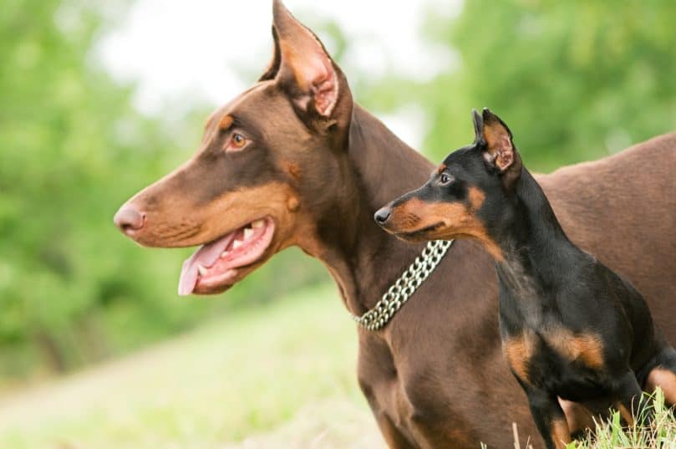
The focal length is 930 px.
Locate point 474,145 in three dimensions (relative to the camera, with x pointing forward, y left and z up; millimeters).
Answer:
(3391, -498, 287)

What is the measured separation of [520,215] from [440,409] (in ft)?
2.66

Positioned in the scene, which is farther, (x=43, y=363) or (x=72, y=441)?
(x=43, y=363)

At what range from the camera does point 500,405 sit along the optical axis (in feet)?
11.6

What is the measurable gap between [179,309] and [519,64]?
17.5 meters

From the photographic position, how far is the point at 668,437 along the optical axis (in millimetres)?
3133

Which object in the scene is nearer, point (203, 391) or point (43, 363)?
point (203, 391)

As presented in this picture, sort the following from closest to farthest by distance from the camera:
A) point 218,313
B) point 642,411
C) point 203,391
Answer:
point 642,411 → point 203,391 → point 218,313

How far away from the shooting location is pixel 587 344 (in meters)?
3.06

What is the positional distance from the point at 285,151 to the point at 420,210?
2.40 feet

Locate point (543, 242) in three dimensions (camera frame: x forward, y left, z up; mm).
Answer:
(3254, -721, -64)

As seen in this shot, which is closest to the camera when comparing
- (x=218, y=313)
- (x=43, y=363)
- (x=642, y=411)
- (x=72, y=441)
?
(x=642, y=411)

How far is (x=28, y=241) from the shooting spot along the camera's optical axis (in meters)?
24.2

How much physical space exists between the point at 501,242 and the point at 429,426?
79cm

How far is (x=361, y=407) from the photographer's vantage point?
18.4 feet

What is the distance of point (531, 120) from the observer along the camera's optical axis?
2539 cm

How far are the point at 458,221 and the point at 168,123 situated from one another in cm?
2834

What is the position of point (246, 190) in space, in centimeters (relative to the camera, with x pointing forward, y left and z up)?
(368, 36, 14)

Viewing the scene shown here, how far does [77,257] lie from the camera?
2536cm

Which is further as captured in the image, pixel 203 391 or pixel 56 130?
pixel 56 130

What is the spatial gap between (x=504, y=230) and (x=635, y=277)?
79 centimetres

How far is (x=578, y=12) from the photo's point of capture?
54.7 ft

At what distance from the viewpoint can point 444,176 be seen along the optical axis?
3.36 metres
